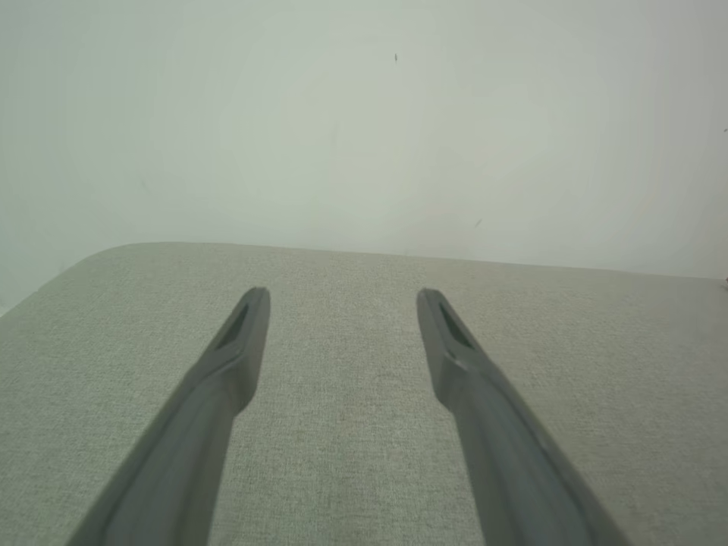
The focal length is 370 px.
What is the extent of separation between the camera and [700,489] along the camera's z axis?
231mm

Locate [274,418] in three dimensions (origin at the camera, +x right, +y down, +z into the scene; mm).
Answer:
(-60, 97, 237)

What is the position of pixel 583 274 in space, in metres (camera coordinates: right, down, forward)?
(0.287, 0.003, 0.506)

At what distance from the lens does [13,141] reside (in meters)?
0.567

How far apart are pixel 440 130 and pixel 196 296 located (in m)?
0.469

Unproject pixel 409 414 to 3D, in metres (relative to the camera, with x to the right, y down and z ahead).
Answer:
(0.031, 0.097, 0.251)

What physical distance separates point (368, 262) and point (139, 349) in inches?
10.62

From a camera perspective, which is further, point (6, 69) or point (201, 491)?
point (6, 69)

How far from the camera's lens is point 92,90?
21.64 inches

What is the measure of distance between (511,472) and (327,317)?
282 mm

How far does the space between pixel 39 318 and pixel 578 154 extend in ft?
2.575

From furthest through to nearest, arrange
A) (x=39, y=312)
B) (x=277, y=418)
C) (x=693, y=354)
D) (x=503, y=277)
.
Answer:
(x=503, y=277) → (x=693, y=354) → (x=39, y=312) → (x=277, y=418)

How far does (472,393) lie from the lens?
0.078m

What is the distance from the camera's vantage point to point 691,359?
347 millimetres

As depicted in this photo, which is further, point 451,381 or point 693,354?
point 693,354

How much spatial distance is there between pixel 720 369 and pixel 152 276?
56.1cm

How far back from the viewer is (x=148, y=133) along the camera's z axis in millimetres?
583

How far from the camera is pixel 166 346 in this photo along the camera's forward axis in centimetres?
28.7

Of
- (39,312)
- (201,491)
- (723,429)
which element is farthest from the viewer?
(39,312)

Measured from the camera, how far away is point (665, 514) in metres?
0.215

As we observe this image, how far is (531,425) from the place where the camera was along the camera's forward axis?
6.8 centimetres

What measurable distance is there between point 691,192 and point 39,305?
99.5cm

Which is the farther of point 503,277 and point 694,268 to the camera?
point 694,268
